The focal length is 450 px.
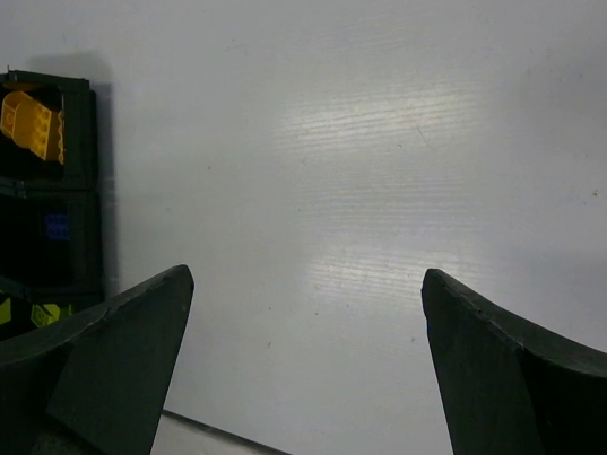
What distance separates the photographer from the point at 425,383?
0.340 m

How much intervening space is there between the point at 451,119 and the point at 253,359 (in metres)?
0.290

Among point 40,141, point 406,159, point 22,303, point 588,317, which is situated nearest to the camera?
point 588,317

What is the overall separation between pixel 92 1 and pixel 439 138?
0.425 metres

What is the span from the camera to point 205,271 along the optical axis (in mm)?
459

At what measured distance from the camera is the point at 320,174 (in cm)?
36.5

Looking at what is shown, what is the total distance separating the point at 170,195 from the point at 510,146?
334mm

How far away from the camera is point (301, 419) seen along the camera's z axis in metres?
0.417

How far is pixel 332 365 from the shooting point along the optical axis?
0.387m

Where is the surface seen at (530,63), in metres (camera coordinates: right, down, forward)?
(0.142, -0.102, 0.268)

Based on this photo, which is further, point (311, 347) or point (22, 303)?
point (22, 303)

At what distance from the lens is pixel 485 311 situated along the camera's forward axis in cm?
10.2

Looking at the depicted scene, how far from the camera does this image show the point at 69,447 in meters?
0.082

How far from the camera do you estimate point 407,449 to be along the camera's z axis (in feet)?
1.175

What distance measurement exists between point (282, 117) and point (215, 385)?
0.953 feet

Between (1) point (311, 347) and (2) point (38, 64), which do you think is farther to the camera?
(2) point (38, 64)

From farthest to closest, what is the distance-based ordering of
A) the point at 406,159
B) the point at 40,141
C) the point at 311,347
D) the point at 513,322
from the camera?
1. the point at 40,141
2. the point at 311,347
3. the point at 406,159
4. the point at 513,322

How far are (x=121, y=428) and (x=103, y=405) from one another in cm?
1.2

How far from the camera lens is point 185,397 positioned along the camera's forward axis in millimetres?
509

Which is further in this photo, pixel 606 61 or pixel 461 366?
pixel 606 61

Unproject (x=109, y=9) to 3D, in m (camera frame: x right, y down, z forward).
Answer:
(-0.210, -0.236, 0.481)

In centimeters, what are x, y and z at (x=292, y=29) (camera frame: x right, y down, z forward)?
(-0.9, -16.1, 35.9)

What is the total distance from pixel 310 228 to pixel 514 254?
16.2 cm
